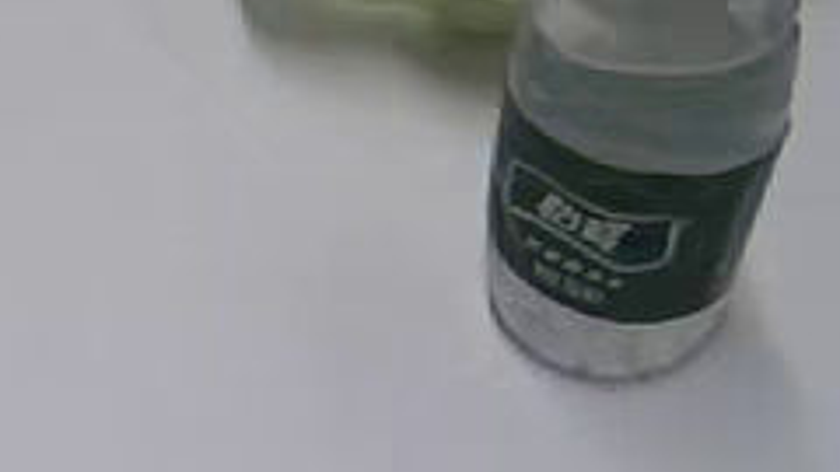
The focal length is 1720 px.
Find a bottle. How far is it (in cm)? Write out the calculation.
Location: (652, 61)
Edges: (526, 18), (794, 66)
Span in pixels = √((794 − 526)² + (66 − 18)²) = 272 px
Physical span ≈ 5.9 cm
Distance = focal length × physical span ÷ span in pixels = 1720 × 5.9 ÷ 272 = 37.3 cm
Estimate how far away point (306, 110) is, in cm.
52.2
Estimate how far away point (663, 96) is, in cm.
37.7
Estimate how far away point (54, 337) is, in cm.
46.5
